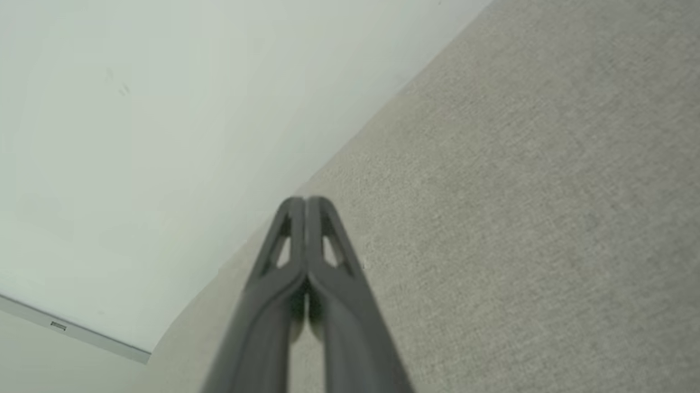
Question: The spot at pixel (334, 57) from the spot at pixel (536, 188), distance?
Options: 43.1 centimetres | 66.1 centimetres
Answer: 43.1 centimetres

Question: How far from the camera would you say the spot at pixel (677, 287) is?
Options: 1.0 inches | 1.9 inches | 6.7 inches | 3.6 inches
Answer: 6.7 inches

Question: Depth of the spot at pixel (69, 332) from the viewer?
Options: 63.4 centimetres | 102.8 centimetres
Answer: 102.8 centimetres

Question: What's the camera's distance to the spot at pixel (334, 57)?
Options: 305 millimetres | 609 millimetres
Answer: 609 millimetres

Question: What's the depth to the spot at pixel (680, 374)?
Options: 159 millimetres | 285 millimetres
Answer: 159 millimetres

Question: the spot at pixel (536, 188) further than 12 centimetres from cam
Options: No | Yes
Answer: Yes

